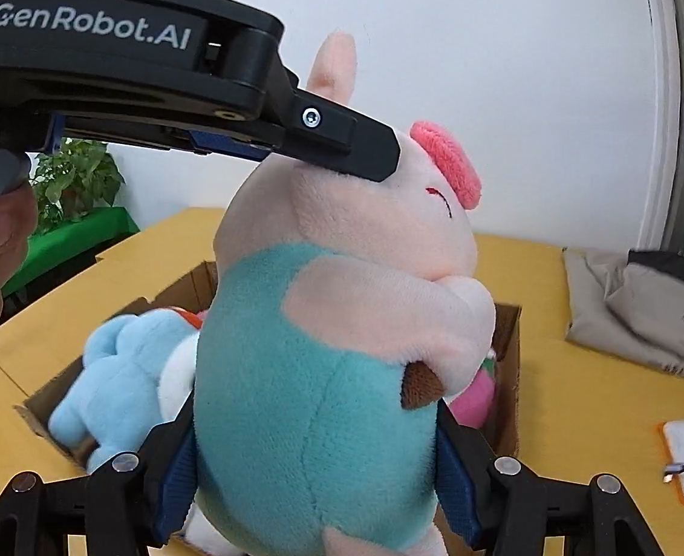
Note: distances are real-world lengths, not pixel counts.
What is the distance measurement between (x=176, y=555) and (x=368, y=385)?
0.29 meters

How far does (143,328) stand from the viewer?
331 millimetres

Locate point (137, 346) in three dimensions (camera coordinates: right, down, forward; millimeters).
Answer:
(-196, 65, 316)

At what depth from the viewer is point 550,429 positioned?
1.106 feet

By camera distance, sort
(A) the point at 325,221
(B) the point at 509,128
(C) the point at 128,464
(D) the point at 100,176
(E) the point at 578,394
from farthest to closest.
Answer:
(D) the point at 100,176 > (B) the point at 509,128 > (E) the point at 578,394 > (A) the point at 325,221 > (C) the point at 128,464

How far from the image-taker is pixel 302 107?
81 mm

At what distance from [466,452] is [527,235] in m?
0.83

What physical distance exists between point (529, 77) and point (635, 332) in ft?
1.78

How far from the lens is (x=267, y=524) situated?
0.08 metres

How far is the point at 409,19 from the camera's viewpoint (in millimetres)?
650

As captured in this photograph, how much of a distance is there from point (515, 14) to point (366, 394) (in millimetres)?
846

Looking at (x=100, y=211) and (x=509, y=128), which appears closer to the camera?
(x=509, y=128)

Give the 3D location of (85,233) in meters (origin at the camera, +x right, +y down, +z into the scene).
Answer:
(-0.921, -0.169, 1.113)

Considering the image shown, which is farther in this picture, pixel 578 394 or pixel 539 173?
pixel 539 173

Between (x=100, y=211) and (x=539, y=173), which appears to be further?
(x=100, y=211)

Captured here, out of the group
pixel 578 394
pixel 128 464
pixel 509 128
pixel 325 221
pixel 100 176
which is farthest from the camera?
pixel 100 176

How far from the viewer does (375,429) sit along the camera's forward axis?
0.08 metres

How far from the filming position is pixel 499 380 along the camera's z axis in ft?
1.28

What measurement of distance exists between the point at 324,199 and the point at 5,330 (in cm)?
78.5

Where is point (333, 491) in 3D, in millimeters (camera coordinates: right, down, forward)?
(-1, 51, 79)

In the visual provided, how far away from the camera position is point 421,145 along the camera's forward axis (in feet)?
0.38

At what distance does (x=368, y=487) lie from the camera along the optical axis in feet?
0.27
